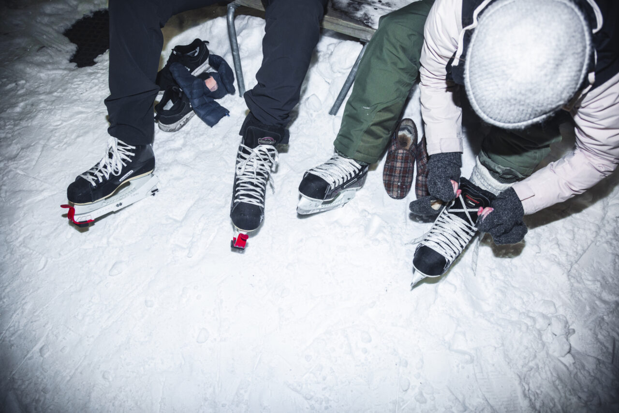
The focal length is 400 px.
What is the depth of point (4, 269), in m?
1.069
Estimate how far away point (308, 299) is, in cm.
103.4
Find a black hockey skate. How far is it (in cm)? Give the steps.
Pixel: (252, 176)
Edges: (239, 247), (262, 125)
Apparent span = √((262 - 239)² + (247 - 125)²) = 124 px
Physical span ≈ 34.0 cm
Depth = focal length × physical span / apparent span = 400 × 34.0 / 124 = 109.7 cm
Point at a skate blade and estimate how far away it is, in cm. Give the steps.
Pixel: (112, 201)
Edges: (69, 220), (158, 180)
Apparent span = √((158 - 69)² + (220 - 180)²) = 98 px
Physical span ≈ 27.3 cm
Depth = focal length × physical span / apparent span = 400 × 27.3 / 98 = 111.4 cm
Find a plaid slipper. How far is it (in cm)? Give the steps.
Pixel: (400, 160)
Edges: (395, 198), (407, 118)
Apparent span = √((407 - 395)² + (198 - 118)²) = 81 px
Physical span ≈ 23.7 cm
Depth = focal length × physical span / apparent span = 400 × 23.7 / 81 = 117.0 cm
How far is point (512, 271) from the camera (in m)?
1.080
